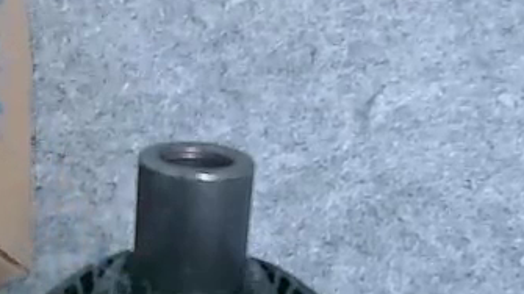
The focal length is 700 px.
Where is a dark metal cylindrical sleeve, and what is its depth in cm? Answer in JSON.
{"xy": [196, 186], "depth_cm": 10.7}
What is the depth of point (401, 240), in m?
0.20
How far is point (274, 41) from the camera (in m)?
0.24
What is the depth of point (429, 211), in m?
0.20
